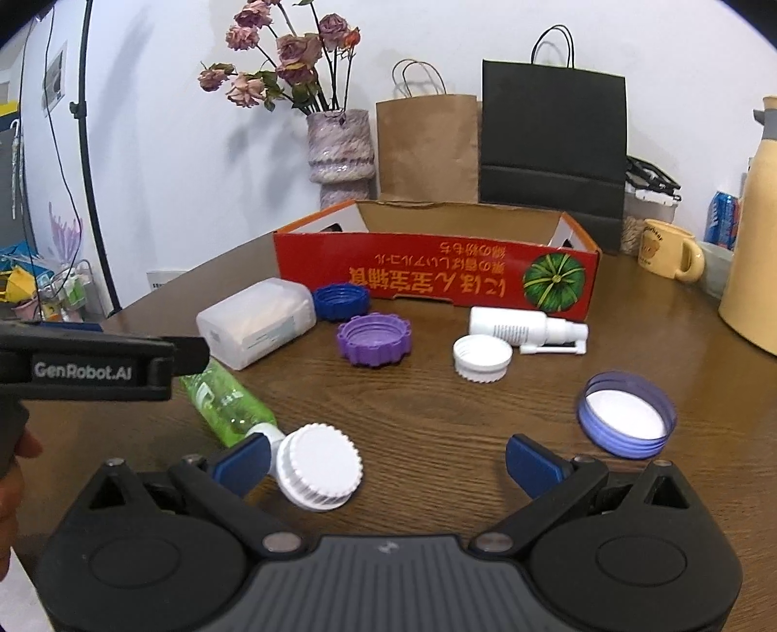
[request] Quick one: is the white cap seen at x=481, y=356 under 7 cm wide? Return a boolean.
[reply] true
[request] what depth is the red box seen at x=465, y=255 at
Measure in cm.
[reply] 31.6
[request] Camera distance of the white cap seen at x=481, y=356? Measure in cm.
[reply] 24.2
